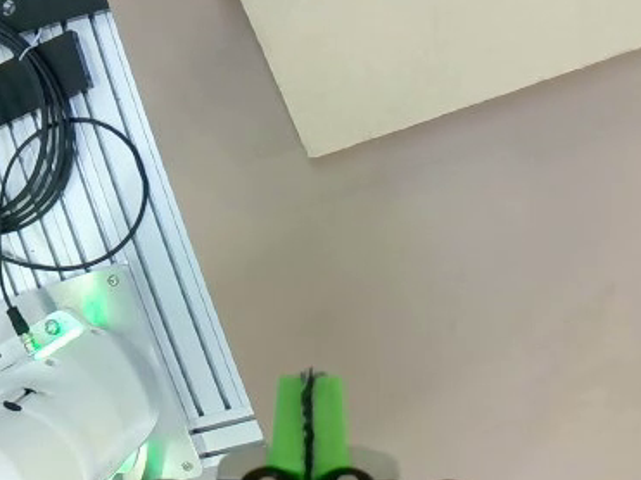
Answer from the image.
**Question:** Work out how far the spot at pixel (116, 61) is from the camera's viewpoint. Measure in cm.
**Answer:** The spot at pixel (116, 61) sits about 55.0 centimetres away.

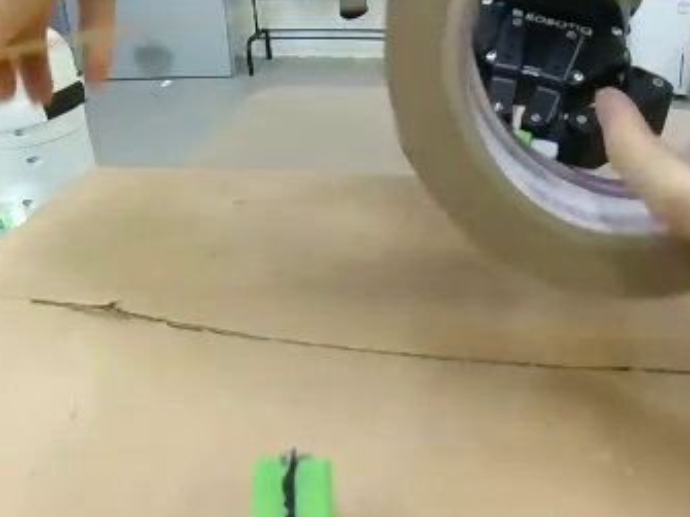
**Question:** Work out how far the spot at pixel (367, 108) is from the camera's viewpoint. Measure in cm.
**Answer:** The spot at pixel (367, 108) sits about 73.5 centimetres away.

